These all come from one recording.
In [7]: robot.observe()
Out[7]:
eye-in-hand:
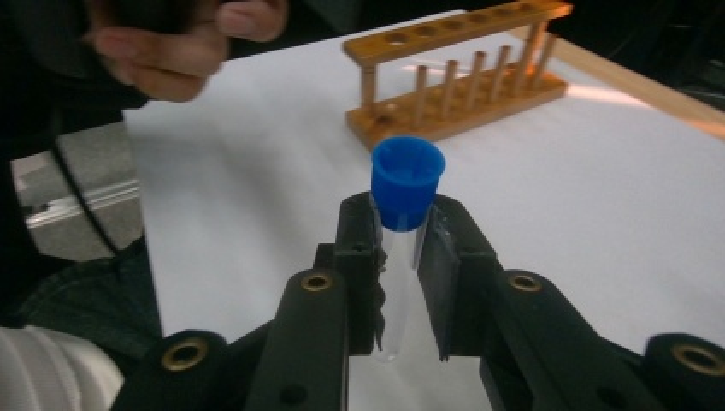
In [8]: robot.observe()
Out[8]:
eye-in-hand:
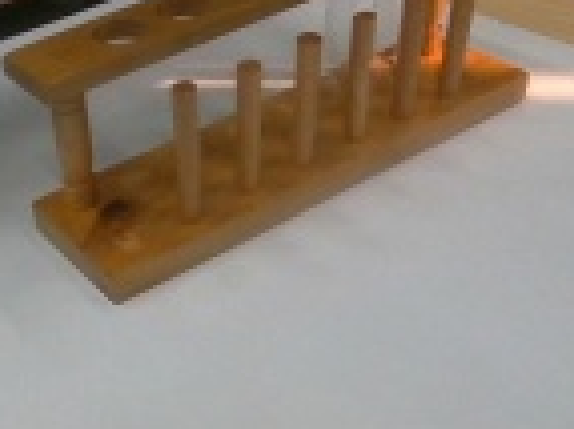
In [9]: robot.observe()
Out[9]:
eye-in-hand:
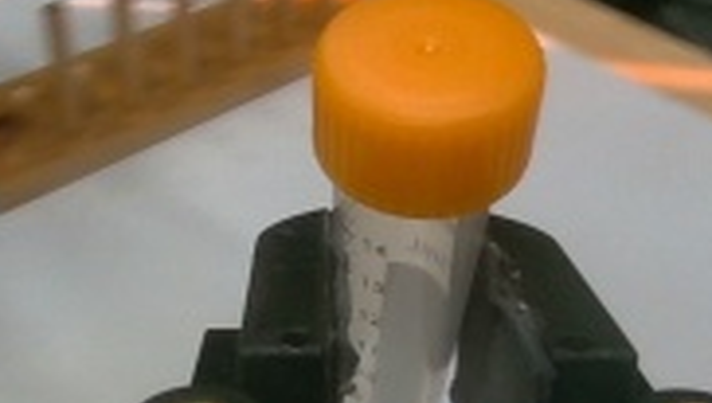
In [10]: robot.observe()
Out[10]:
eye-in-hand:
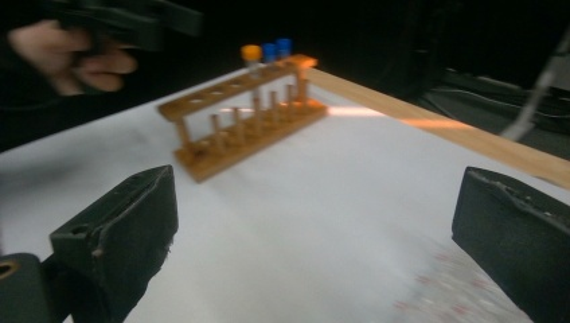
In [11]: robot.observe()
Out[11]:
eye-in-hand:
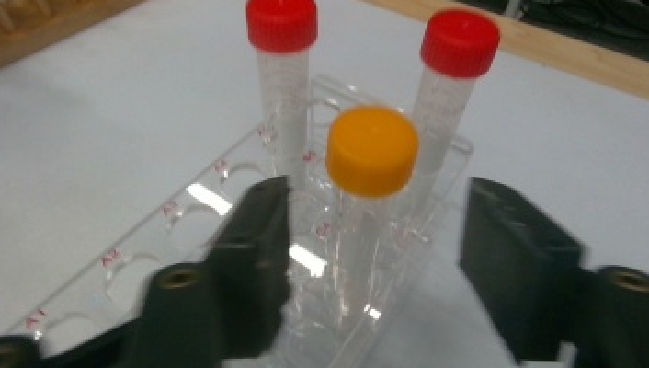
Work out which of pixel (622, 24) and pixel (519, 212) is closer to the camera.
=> pixel (519, 212)
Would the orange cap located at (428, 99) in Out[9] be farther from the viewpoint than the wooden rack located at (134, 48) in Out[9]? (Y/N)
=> N
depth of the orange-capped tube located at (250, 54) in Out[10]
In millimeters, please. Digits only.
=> 372
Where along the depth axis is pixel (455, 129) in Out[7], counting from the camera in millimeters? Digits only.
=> 355
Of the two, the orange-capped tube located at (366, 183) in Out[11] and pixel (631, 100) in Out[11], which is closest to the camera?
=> orange-capped tube located at (366, 183) in Out[11]
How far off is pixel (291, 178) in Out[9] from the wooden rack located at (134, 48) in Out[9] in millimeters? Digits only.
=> 86
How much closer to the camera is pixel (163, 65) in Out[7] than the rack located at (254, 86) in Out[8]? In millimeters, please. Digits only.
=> 164
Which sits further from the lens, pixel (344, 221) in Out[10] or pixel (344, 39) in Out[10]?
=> pixel (344, 39) in Out[10]
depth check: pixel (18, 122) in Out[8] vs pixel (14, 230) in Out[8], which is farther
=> pixel (18, 122) in Out[8]
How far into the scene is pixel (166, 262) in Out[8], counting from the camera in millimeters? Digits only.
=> 347
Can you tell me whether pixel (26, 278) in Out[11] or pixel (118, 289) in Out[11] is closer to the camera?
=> pixel (118, 289) in Out[11]
